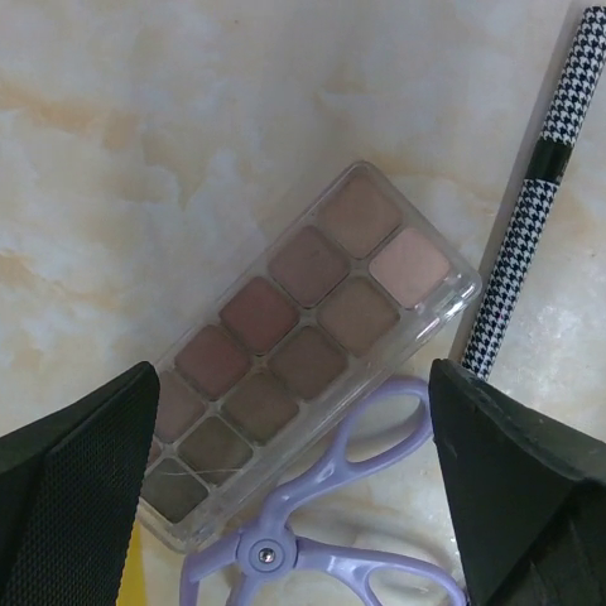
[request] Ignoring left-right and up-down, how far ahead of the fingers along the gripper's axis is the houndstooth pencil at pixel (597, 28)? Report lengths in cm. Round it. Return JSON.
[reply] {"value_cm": 7}
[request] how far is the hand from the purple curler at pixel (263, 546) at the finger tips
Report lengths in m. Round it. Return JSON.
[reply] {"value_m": 0.06}
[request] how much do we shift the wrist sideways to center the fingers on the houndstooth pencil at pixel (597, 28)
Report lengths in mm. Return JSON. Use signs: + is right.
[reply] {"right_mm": 80}
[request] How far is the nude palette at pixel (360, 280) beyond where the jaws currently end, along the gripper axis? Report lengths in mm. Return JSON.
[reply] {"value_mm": 28}
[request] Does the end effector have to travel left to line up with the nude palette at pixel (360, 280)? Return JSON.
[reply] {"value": false}
